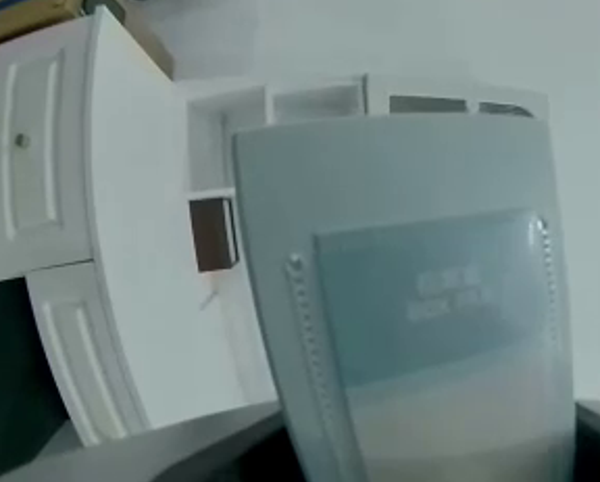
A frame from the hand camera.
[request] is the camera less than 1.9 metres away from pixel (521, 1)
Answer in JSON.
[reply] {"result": true}
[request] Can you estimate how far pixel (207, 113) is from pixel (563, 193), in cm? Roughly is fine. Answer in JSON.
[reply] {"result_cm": 145}
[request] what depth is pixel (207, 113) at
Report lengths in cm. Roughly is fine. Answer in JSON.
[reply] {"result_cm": 98}
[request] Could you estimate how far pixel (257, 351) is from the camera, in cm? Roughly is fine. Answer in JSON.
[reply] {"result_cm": 110}
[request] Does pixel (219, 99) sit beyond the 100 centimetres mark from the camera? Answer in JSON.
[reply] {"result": false}
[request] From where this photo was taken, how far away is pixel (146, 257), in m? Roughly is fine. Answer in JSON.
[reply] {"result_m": 0.62}
